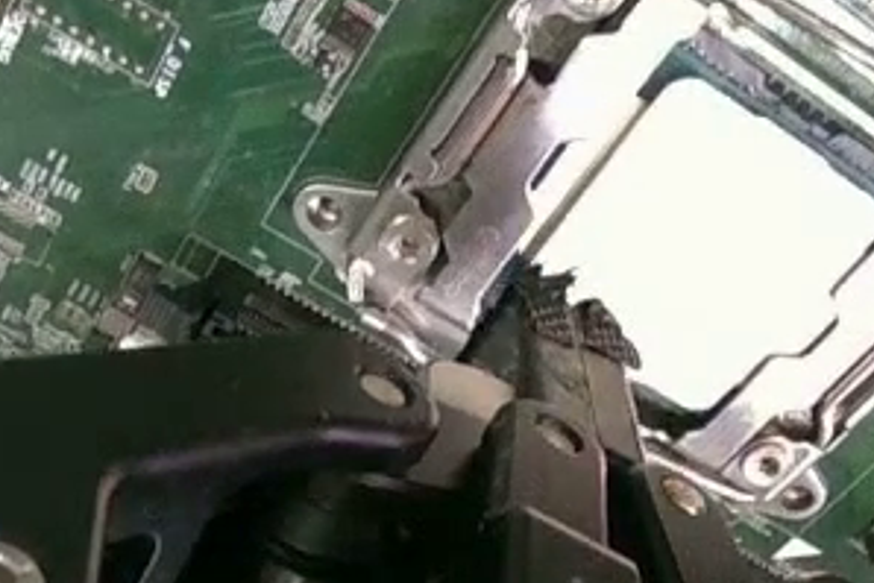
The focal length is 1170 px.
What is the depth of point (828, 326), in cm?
17.5
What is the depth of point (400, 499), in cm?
11.1
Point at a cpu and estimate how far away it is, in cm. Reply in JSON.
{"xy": [720, 232], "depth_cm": 16.6}
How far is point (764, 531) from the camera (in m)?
0.206
